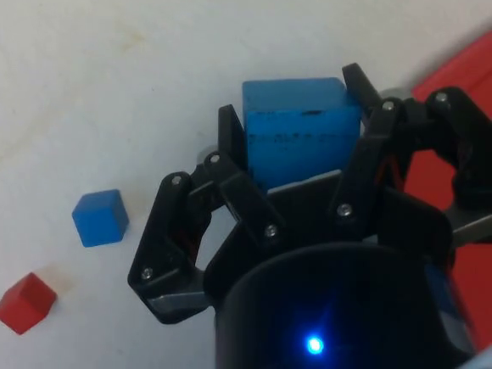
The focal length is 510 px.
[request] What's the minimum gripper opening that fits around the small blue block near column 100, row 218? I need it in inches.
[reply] 1.5 inches.
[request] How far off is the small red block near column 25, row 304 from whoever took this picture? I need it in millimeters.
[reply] 391 millimeters.
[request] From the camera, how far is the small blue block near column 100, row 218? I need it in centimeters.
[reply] 36.0 centimeters.
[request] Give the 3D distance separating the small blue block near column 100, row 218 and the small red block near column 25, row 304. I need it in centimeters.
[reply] 9.8 centimeters.
